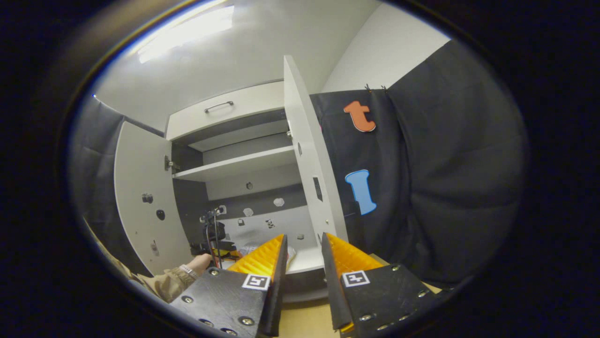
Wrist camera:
<question>So is the spot at x=179, y=203 further from the camera than 30 inches, would you say? Reply YES or NO.</question>
<answer>NO.</answer>
<question>Let me check the distance from the white shelf near x=234, y=164 to the spot at x=179, y=203. Tell me briefly.</question>
<answer>Estimated: 11.1 inches.</answer>
<question>Checking: how far is the spot at x=394, y=257 from the spot at x=198, y=91? Tell me briefly.</question>
<answer>~87.3 inches</answer>
<question>Let me know the depth of the spot at x=248, y=203. Tell me briefly.</question>
<answer>Around 26.5 inches.</answer>
<question>The spot at x=282, y=132 is it farther from camera than the white shelf near x=234, y=164? Reply YES or NO.</question>
<answer>YES.</answer>
<question>How far is the spot at x=198, y=91 from me, looking through this camera? Tell me briefly.</question>
<answer>It's roughly 36.3 inches from the lens.</answer>
<question>Compared with the spot at x=251, y=281, is the spot at x=295, y=179 closer to the camera? Reply YES or NO.</question>
<answer>NO.</answer>
